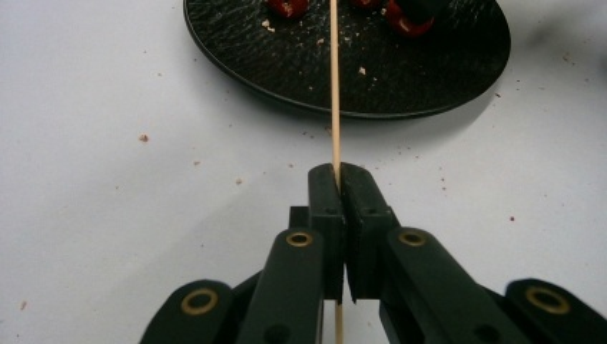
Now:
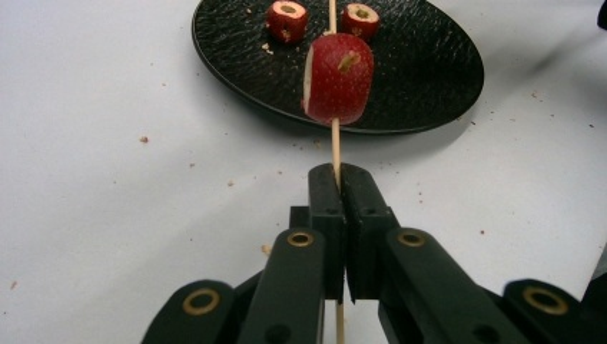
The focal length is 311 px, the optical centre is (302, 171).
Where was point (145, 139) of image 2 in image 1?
[144, 138]
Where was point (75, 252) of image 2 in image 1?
[82, 267]
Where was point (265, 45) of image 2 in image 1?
[265, 21]
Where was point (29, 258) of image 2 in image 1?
[36, 276]
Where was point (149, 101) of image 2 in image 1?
[145, 94]
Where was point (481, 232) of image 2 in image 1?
[511, 219]
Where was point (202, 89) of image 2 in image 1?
[201, 77]
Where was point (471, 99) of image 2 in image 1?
[497, 70]
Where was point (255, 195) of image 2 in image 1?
[266, 193]
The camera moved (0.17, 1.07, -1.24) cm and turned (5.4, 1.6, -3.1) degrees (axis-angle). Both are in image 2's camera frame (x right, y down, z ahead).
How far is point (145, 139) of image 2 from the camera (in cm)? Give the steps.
In image 1: (144, 138)
Lens distortion: small
With the camera's turn undone = (144, 138) rotated by (-5.4, -1.6, 3.1) degrees = (135, 158)
Parallax in y = 158 - 139 = 19 px
Pixels from centre = 158 - 171 = -13 px
Depth = (focal length * move down - pixels from centre * move ahead) / parallax = (311 * 1.07 - (-13) * (-1.24)) / 19 = (332.77 - 16.12) / 19 = 316.65 / 19 = 16.7 cm
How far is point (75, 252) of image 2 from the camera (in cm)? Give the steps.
In image 1: (82, 267)
Lens distortion: small
With the camera's turn undone = (82, 267) rotated by (-5.4, -1.6, 3.1) degrees = (55, 289)
Parallax in y = 289 - 252 = 37 px
Pixels from centre = 289 - 171 = 118 px
Depth = (focal length * move down - pixels from centre * move ahead) / parallax = (311 * 1.07 - 118 * (-1.24)) / 37 = (332.77 - (-146.32)) / 37 = 479.09 / 37 = 12.9 cm
